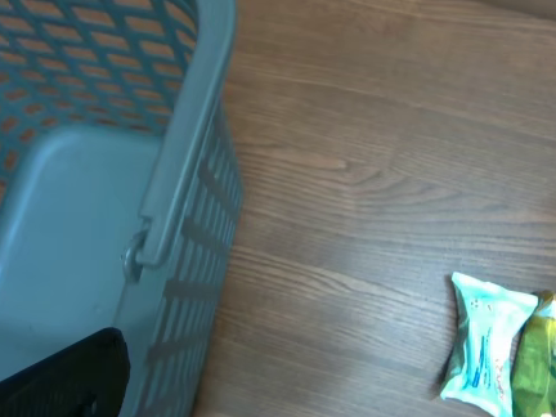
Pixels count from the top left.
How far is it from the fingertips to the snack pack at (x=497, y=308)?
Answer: roughly 36.3 cm
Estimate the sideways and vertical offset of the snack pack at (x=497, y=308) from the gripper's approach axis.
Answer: right by 15.6 cm, down by 20.3 cm
